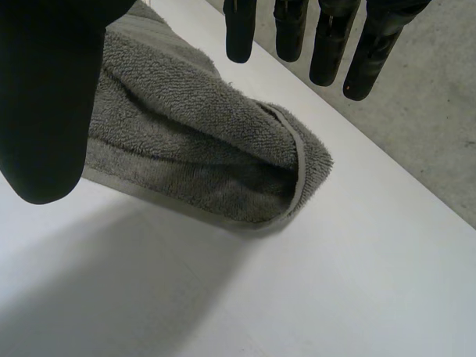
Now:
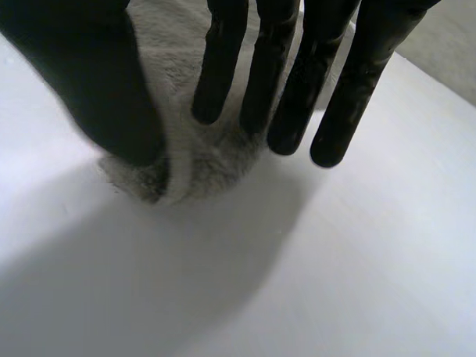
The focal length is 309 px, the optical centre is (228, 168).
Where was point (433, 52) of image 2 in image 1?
[390, 134]
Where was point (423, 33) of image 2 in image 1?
[382, 115]
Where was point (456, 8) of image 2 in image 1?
[409, 99]
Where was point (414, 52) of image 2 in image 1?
[374, 131]
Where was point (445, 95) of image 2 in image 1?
[399, 176]
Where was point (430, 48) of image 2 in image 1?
[387, 130]
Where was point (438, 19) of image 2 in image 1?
[395, 106]
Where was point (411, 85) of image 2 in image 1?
[369, 167]
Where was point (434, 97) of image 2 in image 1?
[389, 179]
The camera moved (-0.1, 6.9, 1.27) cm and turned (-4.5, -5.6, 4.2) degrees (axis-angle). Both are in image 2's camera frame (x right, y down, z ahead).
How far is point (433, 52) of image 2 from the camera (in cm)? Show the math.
Same point in image 1: (390, 134)
Lens distortion: small
With the camera's turn undone = (390, 134) rotated by (4.5, 5.6, -4.2) degrees = (429, 93)
Disparity in y = 93 - 52 = 41 px
Pixels from centre = 93 - 168 = -75 px
Depth = (focal length * move down - pixels from centre * move ahead) / disparity = (309 * 6.9 - (-75) * 1.27) / 41 = (2132.1 - (-95.25)) / 41 = 2227.35 / 41 = 54.3 cm
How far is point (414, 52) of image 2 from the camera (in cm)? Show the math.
Same point in image 1: (374, 131)
Lens distortion: small
With the camera's turn undone = (374, 131) rotated by (4.5, 5.6, -4.2) degrees = (411, 91)
Disparity in y = 91 - 52 = 39 px
Pixels from centre = 91 - 168 = -77 px
Depth = (focal length * move down - pixels from centre * move ahead) / disparity = (309 * 6.9 - (-77) * 1.27) / 39 = (2132.1 - (-97.79)) / 39 = 2229.89 / 39 = 57.2 cm
